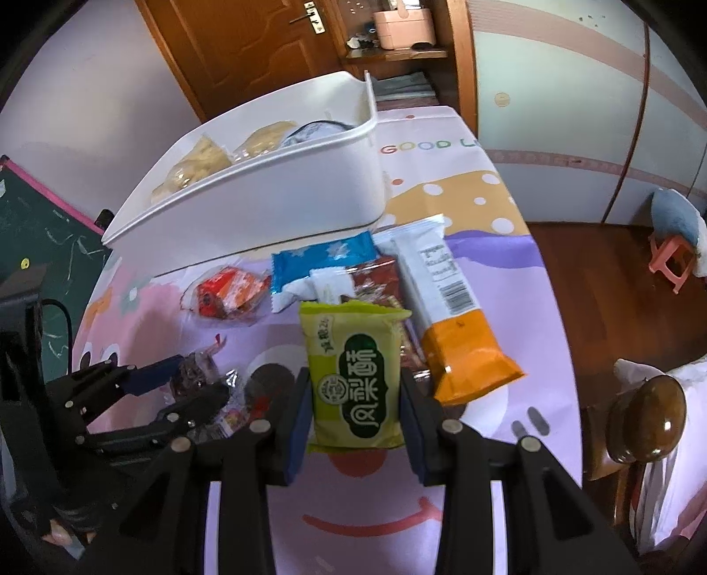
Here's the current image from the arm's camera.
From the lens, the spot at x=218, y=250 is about 22.7 centimetres away.
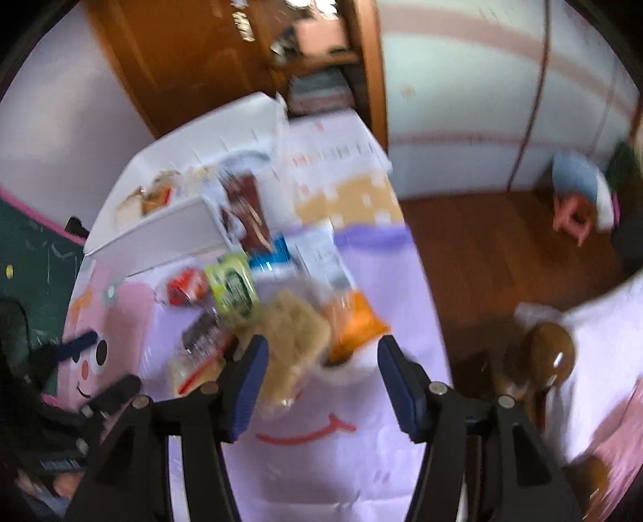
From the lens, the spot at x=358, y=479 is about 14.2 centimetres away.
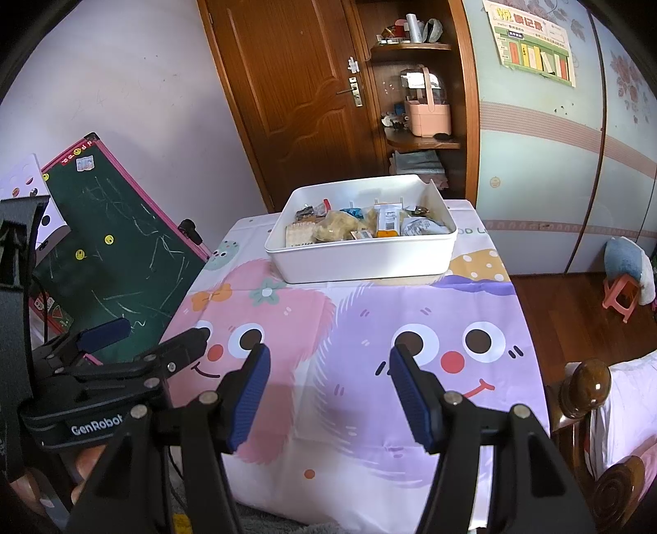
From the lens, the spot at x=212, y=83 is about 102.9 centimetres away.
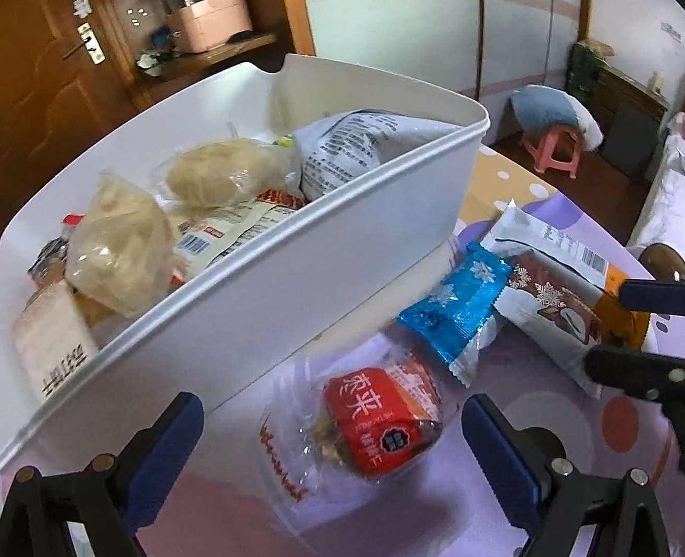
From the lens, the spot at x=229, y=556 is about 10.2 centimetres away.
